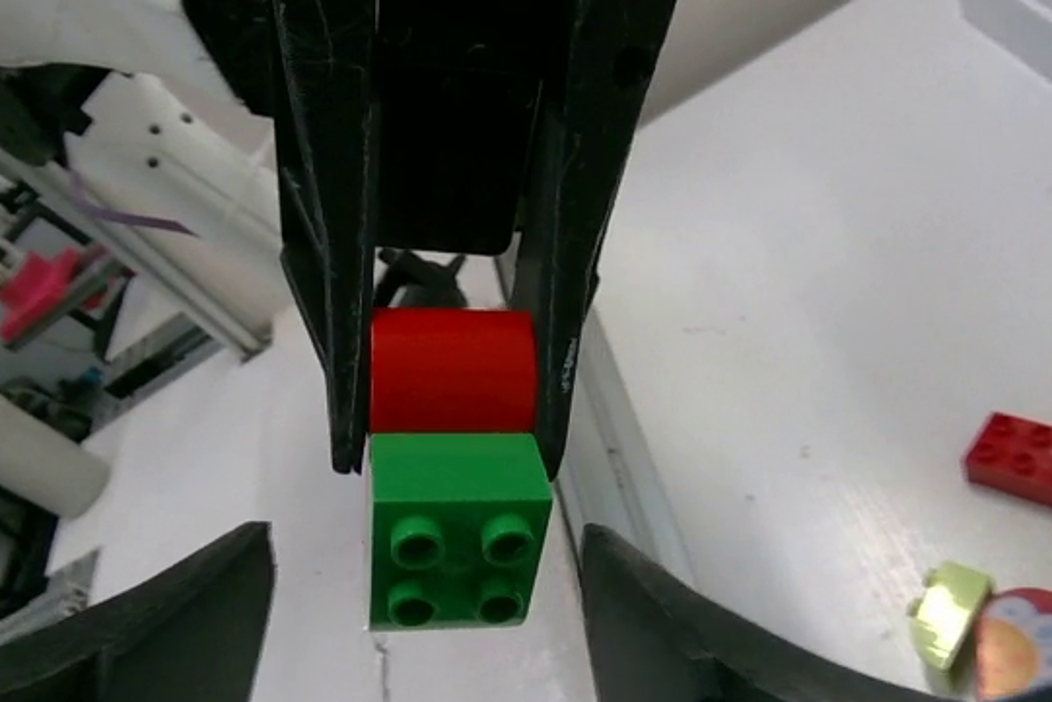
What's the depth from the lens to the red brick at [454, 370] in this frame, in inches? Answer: About 5.7 inches
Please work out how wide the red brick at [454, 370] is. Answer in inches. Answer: About 1.2 inches
